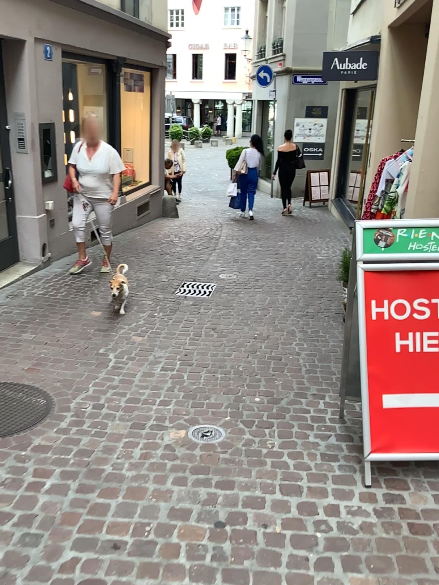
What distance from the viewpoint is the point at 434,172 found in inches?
178

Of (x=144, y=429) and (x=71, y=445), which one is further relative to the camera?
(x=144, y=429)

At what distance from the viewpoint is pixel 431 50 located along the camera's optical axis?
437 cm

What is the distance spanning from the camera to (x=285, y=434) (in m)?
3.07

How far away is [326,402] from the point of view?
347cm

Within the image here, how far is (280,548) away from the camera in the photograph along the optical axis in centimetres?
218

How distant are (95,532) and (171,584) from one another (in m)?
0.42

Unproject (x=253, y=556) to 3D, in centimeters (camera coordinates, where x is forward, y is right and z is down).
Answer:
(213, 13, 98)

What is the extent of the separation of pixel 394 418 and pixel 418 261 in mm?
729

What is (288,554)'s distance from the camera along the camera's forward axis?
2.15m

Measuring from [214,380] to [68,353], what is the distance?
1107 millimetres

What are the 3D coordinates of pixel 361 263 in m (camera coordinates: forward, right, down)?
(2.68, 0.65, -0.13)

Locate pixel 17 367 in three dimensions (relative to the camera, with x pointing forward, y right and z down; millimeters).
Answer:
(3818, -1353, 499)

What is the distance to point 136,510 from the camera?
7.89ft

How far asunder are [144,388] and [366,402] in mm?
1506

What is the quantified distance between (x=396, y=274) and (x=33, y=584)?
1963 millimetres

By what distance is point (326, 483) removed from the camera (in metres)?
2.61

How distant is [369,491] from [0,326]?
3155 millimetres

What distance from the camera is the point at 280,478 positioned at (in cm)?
266
